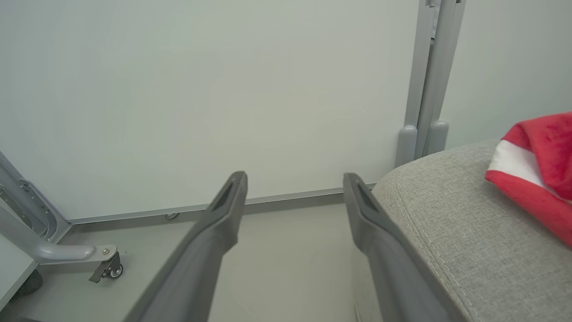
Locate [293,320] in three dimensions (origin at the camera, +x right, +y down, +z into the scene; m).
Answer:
(0.014, 0.306, 0.459)

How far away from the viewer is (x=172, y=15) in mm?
403

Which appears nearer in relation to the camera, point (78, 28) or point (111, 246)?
point (78, 28)

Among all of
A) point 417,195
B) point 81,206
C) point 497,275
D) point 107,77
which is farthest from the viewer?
point 81,206

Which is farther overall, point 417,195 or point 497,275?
point 417,195

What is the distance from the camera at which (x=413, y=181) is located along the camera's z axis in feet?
0.850

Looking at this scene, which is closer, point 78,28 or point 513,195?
point 513,195

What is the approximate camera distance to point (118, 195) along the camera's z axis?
636mm

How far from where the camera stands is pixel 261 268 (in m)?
0.560

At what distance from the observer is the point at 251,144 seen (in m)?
0.553

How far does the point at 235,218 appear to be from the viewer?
91 mm

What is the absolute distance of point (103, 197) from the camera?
2.095 ft

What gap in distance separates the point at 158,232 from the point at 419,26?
0.807m

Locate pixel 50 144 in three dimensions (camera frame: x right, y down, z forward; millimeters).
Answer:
(-546, -37, 542)

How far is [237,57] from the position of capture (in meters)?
0.446

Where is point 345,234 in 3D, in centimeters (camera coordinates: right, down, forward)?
(14.8, 18.3, 59.7)

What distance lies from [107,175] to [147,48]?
352 millimetres

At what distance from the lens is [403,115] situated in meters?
0.519

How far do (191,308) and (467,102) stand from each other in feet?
2.044

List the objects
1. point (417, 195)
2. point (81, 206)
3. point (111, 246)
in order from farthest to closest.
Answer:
1. point (81, 206)
2. point (111, 246)
3. point (417, 195)

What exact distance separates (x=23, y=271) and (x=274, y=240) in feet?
1.976

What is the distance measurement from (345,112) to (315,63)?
0.405 feet

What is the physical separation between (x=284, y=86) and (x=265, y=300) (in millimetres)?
439
